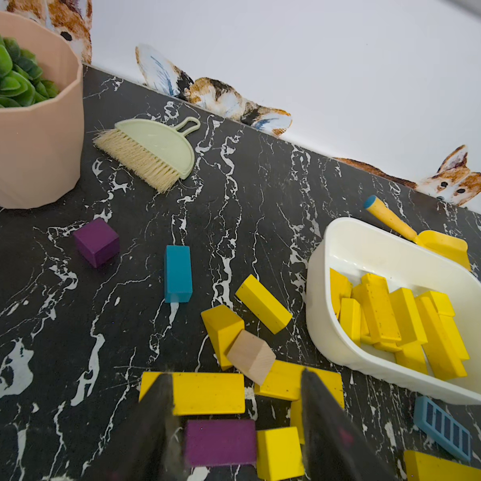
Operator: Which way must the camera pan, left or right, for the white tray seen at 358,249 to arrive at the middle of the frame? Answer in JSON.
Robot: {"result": "right"}
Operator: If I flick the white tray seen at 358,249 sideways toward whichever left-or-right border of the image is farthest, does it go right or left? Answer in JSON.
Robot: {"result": "left"}
